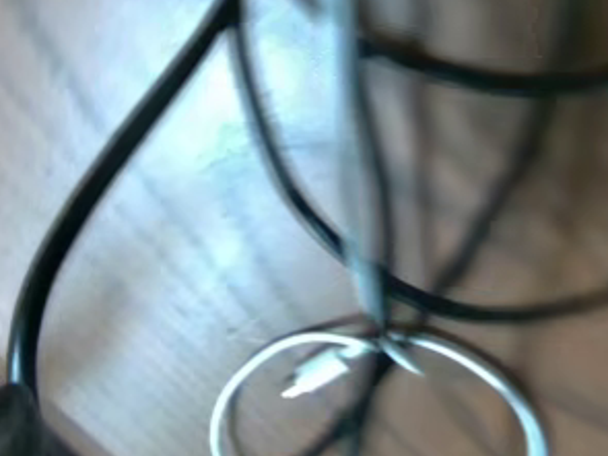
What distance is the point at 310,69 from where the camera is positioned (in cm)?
18.7

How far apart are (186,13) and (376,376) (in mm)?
131

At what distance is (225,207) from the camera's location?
0.704ft

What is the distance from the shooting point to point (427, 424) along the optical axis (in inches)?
9.06

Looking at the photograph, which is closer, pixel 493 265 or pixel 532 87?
pixel 532 87

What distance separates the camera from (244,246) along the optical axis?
0.219 metres

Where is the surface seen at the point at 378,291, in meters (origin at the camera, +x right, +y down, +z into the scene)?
(0.024, 0.020, 0.213)

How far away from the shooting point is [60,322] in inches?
10.11

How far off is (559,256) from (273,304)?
0.093 meters

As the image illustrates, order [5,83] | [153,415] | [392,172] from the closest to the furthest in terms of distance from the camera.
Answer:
[392,172]
[5,83]
[153,415]

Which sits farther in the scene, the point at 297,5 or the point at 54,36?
the point at 54,36

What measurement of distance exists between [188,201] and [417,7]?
0.095m

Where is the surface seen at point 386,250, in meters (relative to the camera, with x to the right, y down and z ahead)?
(0.026, 0.007, 0.205)

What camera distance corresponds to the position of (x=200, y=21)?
19.0 cm

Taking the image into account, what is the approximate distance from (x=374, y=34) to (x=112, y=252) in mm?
119

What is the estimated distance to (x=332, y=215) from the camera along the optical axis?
0.205 meters

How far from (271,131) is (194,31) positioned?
36 millimetres

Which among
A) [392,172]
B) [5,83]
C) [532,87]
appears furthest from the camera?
[5,83]

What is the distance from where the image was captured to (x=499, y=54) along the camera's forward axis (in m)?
0.171

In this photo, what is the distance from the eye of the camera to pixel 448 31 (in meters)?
0.172

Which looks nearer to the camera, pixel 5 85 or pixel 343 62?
pixel 343 62

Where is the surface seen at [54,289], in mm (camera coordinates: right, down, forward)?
(-90, 22, 250)

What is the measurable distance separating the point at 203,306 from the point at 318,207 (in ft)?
0.193
